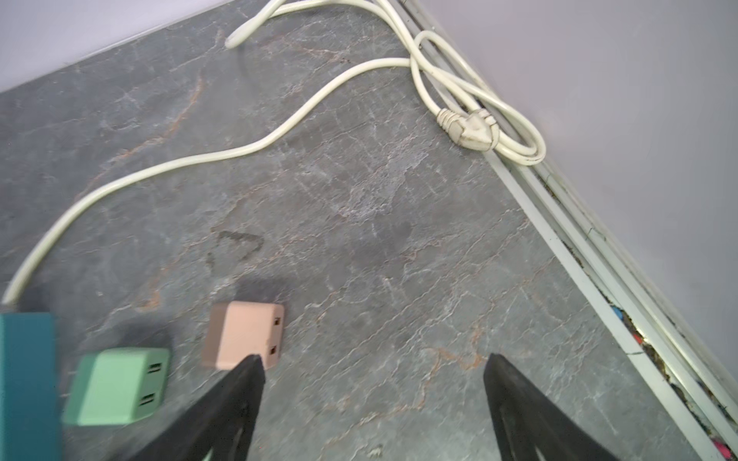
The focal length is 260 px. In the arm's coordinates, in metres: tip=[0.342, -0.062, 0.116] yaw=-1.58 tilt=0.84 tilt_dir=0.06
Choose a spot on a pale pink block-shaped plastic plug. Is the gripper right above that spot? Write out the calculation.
Pale pink block-shaped plastic plug: at (244, 329)
Going straight down, the gripper lands at: (380, 349)
Error right in the picture ≈ -0.091 m
Error up in the picture ≈ 0.013 m
Picture right, in the arm's axes = (cos(yaw), sin(yaw)) = (cos(-1.58), sin(-1.58)) = (-0.009, -1.000)
Picture up, in the arm's axes = (-sin(yaw), cos(yaw)) = (1.000, -0.009)
Move = error right × picture right + error up × picture up = -0.091 × (-0.009, -1.000) + 0.013 × (1.000, -0.009) = (0.014, 0.091) m
Goal = tip + move = (0.342, -0.062) + (0.014, 0.091) = (0.356, 0.029) m
Length of the move = √(0.014² + 0.091²) = 0.092 m
Lined up (within 0.02 m)? 0.092 ≥ 0.02, so no
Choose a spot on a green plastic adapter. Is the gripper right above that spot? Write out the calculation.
Green plastic adapter: at (119, 381)
Going straight down, the gripper lands at: (380, 349)
Error right in the picture ≈ -0.173 m
Error up in the picture ≈ -0.018 m
Picture right, in the arm's axes = (cos(yaw), sin(yaw)) = (cos(-1.58), sin(-1.58)) = (-0.009, -1.000)
Picture up, in the arm's axes = (-sin(yaw), cos(yaw)) = (1.000, -0.009)
Move = error right × picture right + error up × picture up = -0.173 × (-0.009, -1.000) + (-0.018) × (1.000, -0.009) = (-0.016, 0.173) m
Goal = tip + move = (0.342, -0.062) + (-0.016, 0.173) = (0.326, 0.111) m
Length of the move = √((-0.016)² + 0.173²) = 0.174 m
Lined up (within 0.02 m)? 0.174 ≥ 0.02, so no
